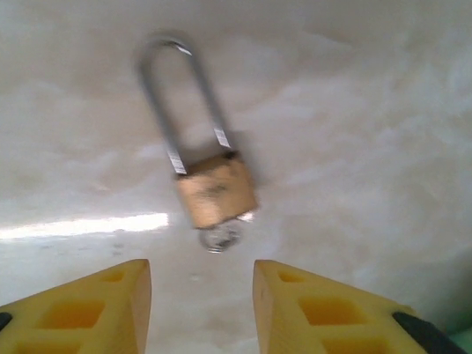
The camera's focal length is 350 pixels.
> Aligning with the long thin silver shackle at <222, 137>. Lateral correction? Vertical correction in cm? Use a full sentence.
Before approaching the long thin silver shackle at <222, 137>, the arm must first move 0.9 cm right and 1.1 cm up.
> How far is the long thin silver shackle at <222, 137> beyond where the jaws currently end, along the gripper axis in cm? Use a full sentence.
For the fingertips to be even with the long thin silver shackle at <222, 137>, the arm must advance 6.7 cm.
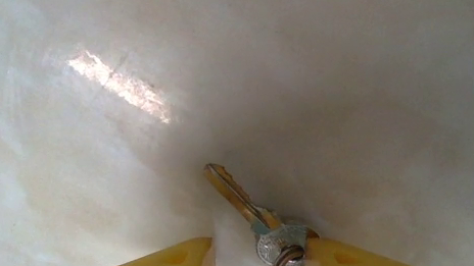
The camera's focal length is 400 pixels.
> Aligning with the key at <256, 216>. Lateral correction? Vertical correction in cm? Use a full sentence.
Before approaching the key at <256, 216>, the arm must first move 0.1 cm left and 1.1 cm up.
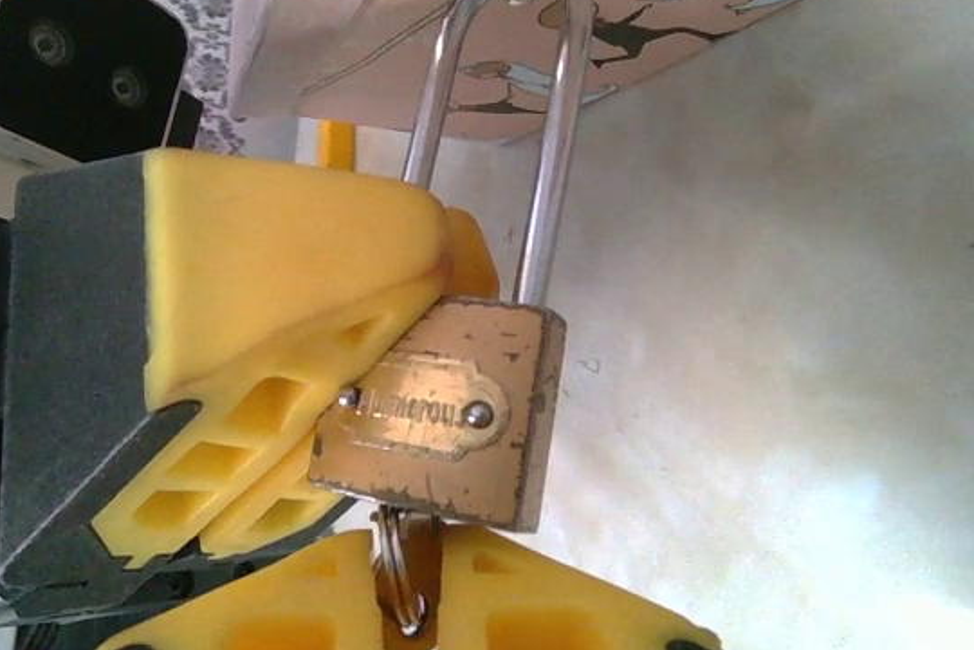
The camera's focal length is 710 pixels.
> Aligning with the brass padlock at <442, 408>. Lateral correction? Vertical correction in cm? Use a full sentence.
Before approaching the brass padlock at <442, 408>, the arm must first move 0.5 cm right and 2.6 cm up.
